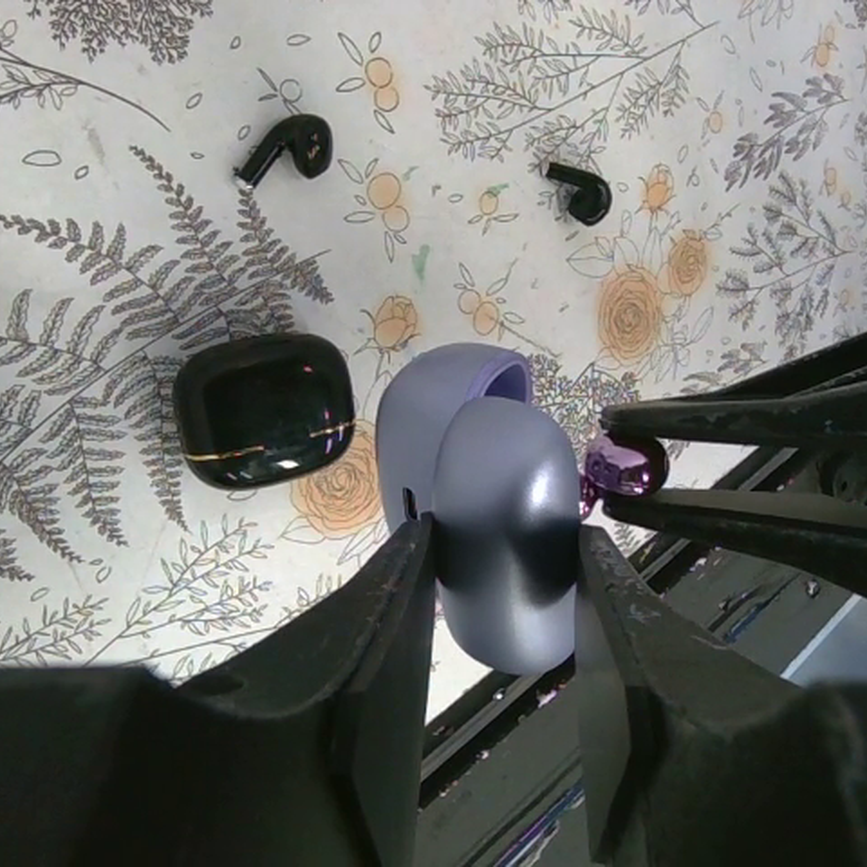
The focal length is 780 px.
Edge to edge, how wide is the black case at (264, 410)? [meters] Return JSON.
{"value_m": 0.052}
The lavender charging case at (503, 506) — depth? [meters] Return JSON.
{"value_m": 0.133}
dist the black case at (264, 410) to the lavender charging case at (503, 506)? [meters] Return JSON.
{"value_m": 0.120}
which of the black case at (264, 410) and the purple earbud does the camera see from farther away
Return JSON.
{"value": "black case"}
